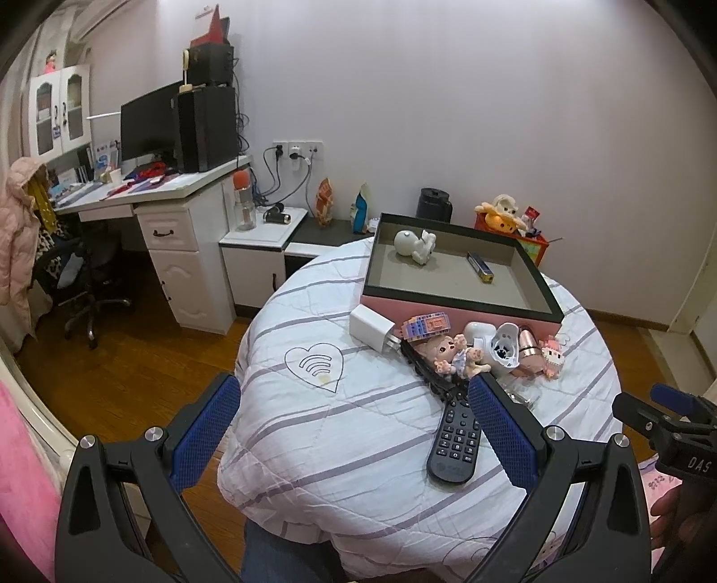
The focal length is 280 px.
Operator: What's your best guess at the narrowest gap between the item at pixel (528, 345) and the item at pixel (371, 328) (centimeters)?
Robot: 15 cm.
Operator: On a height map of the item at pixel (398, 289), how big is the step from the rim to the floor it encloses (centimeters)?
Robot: 5 cm.
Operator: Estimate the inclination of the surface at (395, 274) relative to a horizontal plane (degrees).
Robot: 1°.
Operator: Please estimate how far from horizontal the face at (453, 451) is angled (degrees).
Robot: 3°.
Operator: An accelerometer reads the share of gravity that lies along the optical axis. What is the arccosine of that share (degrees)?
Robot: 52°.
